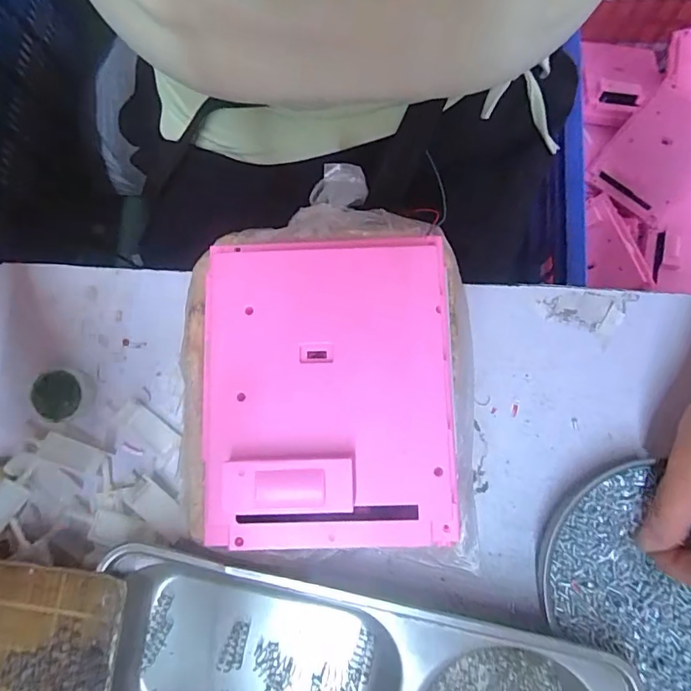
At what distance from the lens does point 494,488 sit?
0.946 feet

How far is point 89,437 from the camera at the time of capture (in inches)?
11.92

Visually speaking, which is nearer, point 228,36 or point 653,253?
point 228,36

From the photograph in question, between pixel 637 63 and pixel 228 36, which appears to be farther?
pixel 637 63

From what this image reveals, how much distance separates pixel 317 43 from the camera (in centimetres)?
21.9

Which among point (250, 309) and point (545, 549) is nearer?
point (250, 309)

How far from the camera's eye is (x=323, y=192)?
29.8 cm

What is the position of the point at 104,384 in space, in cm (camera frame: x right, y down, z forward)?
(-15.3, 2.5, 30.7)

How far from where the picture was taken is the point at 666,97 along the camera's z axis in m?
0.675

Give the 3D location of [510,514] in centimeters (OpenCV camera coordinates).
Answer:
(9.8, 10.0, 28.7)

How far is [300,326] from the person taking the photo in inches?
9.82

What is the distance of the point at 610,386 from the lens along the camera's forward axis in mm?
295

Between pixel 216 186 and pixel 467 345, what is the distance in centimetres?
23.0

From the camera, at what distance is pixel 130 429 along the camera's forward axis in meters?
0.302

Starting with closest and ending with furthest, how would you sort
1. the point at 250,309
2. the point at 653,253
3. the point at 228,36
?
the point at 228,36, the point at 250,309, the point at 653,253

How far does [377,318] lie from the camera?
24.4 centimetres

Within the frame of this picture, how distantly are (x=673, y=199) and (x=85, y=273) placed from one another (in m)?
0.753

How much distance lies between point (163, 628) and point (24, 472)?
12.5 cm

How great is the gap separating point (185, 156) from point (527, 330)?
0.915 feet

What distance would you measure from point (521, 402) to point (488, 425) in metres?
0.025

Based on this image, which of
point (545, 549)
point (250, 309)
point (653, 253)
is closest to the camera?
point (250, 309)

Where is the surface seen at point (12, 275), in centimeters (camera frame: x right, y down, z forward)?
(-22.2, -4.7, 32.2)

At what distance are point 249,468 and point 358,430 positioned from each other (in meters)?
0.055
